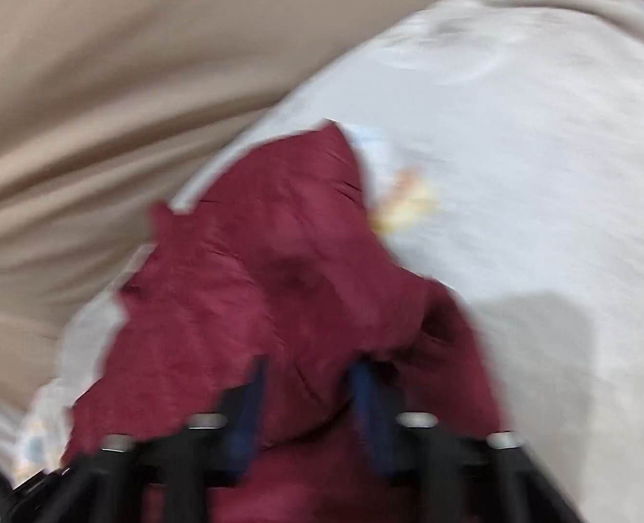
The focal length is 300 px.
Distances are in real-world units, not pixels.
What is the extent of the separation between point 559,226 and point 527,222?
0.073 feet

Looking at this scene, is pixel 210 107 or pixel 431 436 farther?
pixel 210 107

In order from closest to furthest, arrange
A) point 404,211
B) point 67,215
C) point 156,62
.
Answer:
1. point 404,211
2. point 156,62
3. point 67,215

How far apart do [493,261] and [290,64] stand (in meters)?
0.390

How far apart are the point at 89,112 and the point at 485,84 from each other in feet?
1.558

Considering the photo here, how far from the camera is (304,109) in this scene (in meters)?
0.376

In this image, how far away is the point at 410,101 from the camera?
0.874ft

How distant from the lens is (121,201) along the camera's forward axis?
0.410 meters

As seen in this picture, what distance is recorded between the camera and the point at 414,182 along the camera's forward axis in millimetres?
226

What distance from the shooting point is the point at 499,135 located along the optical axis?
0.628 ft

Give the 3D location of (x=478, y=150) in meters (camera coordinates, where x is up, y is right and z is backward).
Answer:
(0.089, 0.122, -0.199)

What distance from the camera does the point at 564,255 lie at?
133mm

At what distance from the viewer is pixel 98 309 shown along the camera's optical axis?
516 mm

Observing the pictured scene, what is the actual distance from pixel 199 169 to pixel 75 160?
21.1cm

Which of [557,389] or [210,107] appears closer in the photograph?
[557,389]

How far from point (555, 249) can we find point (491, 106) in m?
0.144

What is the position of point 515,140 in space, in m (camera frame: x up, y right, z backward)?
(0.096, 0.149, -0.181)

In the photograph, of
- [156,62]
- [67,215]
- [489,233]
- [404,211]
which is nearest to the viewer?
[489,233]

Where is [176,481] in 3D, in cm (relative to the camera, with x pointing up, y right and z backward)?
(-5.2, -3.5, -5.0)

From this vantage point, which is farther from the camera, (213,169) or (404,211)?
(213,169)

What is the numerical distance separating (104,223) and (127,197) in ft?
0.232

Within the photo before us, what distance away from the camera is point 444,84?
247 mm

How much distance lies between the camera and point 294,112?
38.7cm
